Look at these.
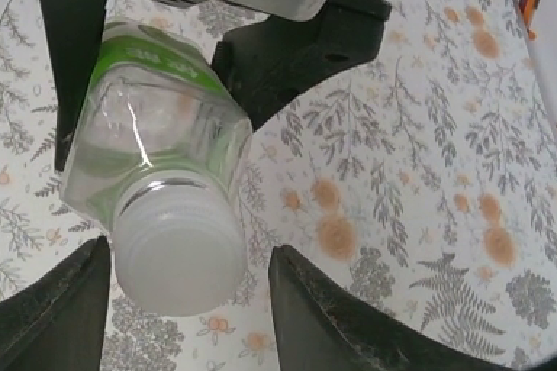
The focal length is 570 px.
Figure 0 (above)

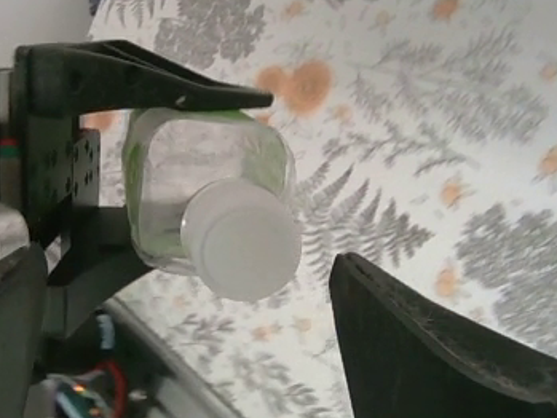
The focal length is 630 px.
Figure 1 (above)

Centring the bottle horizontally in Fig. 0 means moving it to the right.
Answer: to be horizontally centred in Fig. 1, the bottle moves right.
